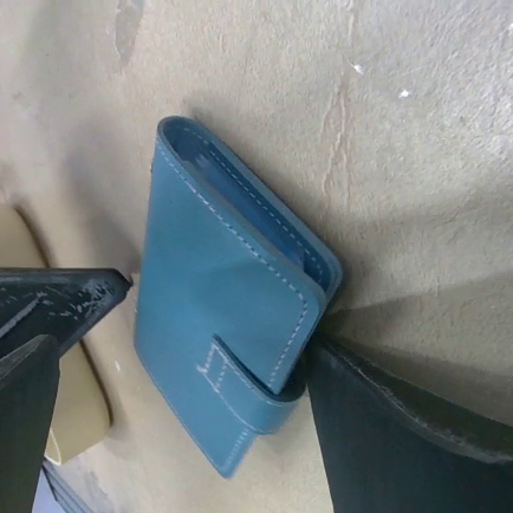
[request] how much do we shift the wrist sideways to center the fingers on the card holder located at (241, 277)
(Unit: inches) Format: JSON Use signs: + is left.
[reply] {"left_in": -0.6}
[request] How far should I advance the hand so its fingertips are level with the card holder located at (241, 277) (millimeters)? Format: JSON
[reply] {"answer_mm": 7}
